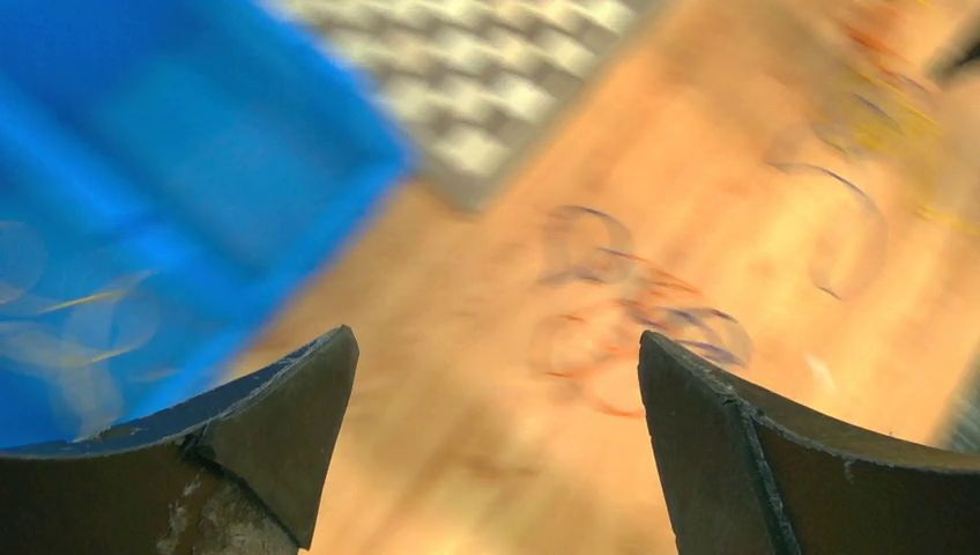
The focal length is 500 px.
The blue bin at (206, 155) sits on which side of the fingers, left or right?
left
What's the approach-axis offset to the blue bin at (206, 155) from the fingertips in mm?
239 mm
